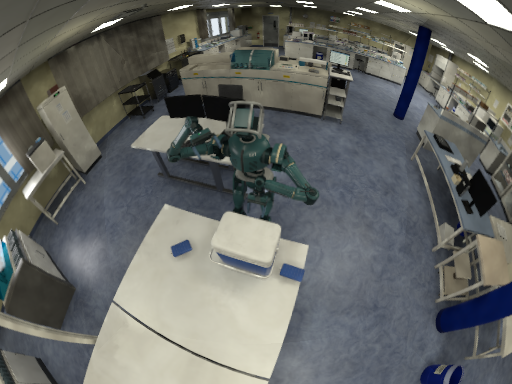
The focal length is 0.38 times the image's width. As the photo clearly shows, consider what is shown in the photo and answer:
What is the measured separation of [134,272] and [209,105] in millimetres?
1749

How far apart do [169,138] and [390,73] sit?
8.839 meters

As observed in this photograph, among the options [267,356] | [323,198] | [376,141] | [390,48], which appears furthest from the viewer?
[390,48]

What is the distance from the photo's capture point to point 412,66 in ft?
9.164

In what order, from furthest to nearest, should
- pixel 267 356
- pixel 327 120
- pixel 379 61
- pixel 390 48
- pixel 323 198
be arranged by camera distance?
pixel 390 48 > pixel 379 61 > pixel 327 120 > pixel 323 198 > pixel 267 356

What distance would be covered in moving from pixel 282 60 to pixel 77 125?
4.535 m

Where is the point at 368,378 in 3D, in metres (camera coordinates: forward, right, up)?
(1.065, 1.157, -1.919)

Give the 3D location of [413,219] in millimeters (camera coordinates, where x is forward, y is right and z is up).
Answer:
(2180, 2336, -408)

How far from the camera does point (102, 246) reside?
210.2cm

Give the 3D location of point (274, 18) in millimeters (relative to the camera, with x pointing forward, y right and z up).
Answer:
(7862, 1057, 9910)

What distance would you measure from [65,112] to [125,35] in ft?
8.855

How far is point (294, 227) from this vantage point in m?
2.256

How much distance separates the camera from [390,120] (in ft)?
12.650

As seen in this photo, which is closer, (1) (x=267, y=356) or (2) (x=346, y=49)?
(1) (x=267, y=356)

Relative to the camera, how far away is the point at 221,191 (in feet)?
8.431

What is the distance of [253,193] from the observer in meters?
1.121

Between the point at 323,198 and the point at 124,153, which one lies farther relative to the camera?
the point at 124,153

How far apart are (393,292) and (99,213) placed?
171.03 inches

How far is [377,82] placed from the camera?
5.751 meters

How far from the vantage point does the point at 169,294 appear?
3.792 feet

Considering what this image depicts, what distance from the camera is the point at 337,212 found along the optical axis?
235.1cm

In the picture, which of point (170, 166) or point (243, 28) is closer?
point (170, 166)

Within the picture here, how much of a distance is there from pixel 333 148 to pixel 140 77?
5.399 m
